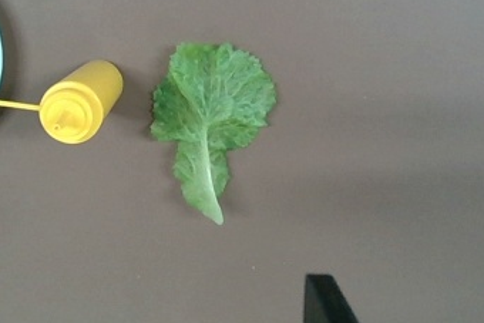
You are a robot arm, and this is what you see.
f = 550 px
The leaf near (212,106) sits 36.9cm from the gripper's fingertips.
